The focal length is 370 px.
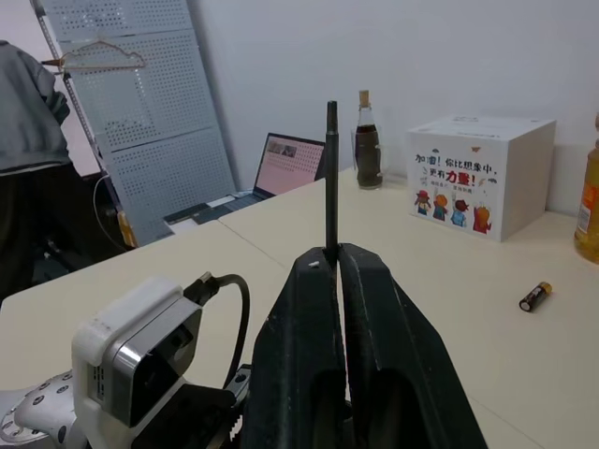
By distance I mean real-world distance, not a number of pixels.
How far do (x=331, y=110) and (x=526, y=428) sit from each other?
0.307 m

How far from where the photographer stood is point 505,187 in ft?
1.605

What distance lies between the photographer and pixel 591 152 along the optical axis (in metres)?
0.439

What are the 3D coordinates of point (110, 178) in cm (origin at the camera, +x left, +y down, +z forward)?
(70.7, -17.8, 139.1)

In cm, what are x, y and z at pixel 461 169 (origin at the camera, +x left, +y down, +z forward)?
(-24.3, -8.0, 53.3)

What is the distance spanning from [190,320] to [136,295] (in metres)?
0.026

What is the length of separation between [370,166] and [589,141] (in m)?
0.361

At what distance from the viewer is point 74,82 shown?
125.7cm

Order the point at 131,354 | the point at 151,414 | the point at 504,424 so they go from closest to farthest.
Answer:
the point at 131,354 < the point at 151,414 < the point at 504,424

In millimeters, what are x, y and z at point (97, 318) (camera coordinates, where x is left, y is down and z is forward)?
(78, 37, 144)

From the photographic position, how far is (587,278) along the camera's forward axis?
42.2cm

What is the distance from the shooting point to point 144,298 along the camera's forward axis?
0.509 ft

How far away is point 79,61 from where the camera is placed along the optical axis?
1244mm

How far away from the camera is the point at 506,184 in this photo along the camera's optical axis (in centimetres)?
48.9

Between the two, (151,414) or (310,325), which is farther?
(151,414)

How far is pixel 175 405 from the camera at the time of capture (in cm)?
17.7

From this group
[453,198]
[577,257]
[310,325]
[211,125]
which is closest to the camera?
[310,325]

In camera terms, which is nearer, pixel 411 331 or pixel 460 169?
pixel 411 331

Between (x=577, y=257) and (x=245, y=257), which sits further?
(x=245, y=257)

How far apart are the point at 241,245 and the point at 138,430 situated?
0.494 m

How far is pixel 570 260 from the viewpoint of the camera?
0.455 meters

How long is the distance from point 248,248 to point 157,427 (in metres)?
0.476

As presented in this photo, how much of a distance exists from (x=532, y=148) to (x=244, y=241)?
0.471 m
